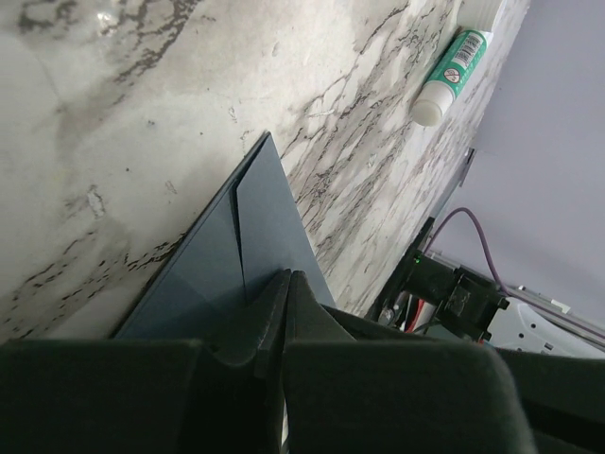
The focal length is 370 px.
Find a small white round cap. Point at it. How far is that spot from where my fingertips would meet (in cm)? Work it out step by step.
Where the fingertips would meet: at (288, 278), depth ≈ 14.9 cm
Small white round cap: at (433, 101), depth ≈ 19.9 cm
Ahead = object depth − fingertip depth = 19.9 − 14.9 = 5.0 cm
Right of the fingertips ≈ 7.6 cm
Down from the fingertips ≈ -8.9 cm
Distance = √(ahead² + right² + down²) = √(5.0² + 7.6² + (-8.9)²) = 12.7 cm
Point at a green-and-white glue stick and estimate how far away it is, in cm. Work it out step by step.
Location: (455, 68)
Edge pixels: (436, 66), (464, 84)
Size in the image = √((464 − 436)² + (84 − 66)²) = 33 px
Physical size ≈ 1.9 cm
Distance from the camera = focal length × physical size / size in the image = 370 × 1.9 / 33 = 21.3 cm
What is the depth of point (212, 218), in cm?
9.3
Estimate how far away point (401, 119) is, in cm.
20.4
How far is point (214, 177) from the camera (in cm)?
8.7
